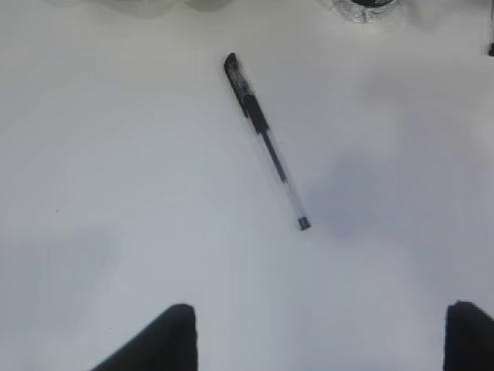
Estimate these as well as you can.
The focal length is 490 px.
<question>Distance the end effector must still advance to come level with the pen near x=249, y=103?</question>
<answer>28.5 centimeters</answer>
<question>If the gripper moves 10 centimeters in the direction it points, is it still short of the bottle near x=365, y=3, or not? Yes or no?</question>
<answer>yes</answer>
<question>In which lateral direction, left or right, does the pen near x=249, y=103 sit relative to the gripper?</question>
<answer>left</answer>
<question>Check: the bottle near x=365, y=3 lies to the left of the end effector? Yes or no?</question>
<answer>no</answer>
